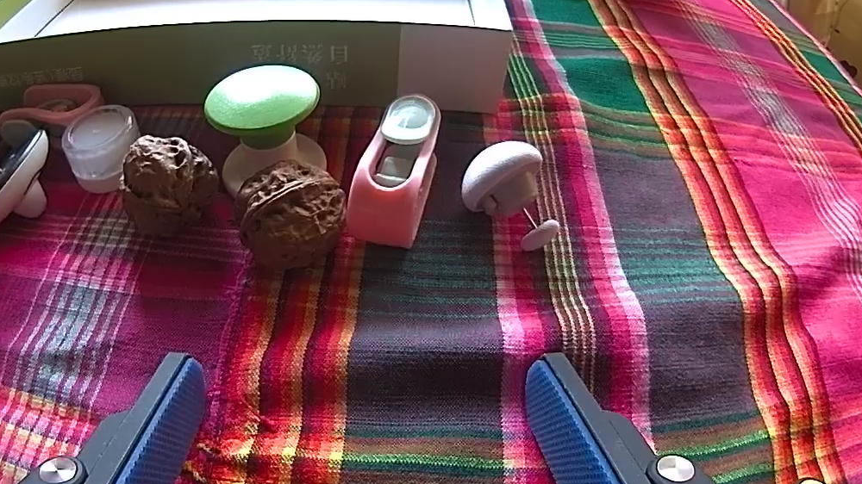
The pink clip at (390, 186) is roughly 2 cm across.
